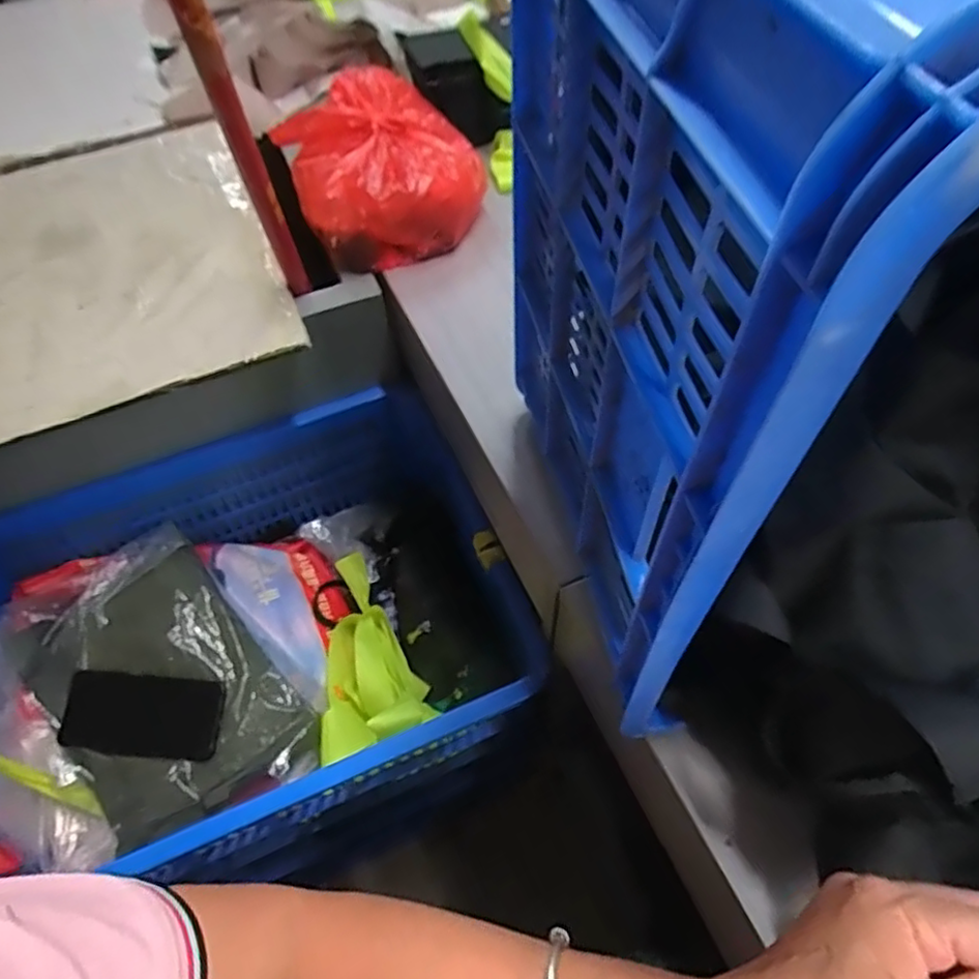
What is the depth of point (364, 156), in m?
0.66
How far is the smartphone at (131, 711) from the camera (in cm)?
69.5
